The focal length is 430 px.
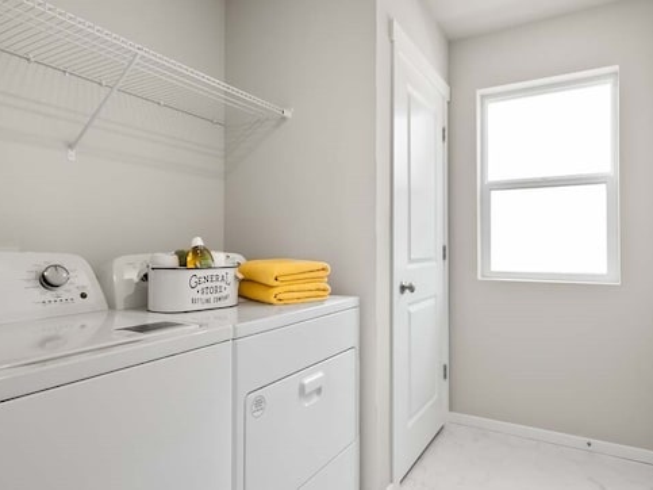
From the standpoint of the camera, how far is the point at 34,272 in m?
1.22

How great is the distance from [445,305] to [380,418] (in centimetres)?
104

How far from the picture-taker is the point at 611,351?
2.26m

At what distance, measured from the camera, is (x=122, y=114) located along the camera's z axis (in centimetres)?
170

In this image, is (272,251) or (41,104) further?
(272,251)

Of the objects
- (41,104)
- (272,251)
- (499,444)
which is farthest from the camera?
(499,444)

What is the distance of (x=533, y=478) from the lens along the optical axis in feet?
6.69

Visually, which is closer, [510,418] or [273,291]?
[273,291]

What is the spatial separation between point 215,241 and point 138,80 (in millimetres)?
779

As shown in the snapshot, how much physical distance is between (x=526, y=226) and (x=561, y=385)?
0.93 metres

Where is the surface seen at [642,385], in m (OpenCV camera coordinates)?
(1.65, 0.73, 2.19)

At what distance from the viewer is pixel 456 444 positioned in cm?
240

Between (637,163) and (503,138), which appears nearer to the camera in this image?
(637,163)

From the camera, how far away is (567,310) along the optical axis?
7.79ft

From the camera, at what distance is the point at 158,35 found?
5.96 feet

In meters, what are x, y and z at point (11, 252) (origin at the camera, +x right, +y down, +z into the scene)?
(-0.86, 0.02, 1.19)

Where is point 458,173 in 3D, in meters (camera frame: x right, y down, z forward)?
(0.84, -0.45, 2.68)

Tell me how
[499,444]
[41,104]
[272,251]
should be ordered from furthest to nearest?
[499,444] → [272,251] → [41,104]

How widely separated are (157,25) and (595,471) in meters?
2.91

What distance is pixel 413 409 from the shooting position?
2.14 m

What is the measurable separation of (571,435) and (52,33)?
2992mm

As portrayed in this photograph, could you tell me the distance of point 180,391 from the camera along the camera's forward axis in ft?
3.18

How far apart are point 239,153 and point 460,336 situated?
173 centimetres
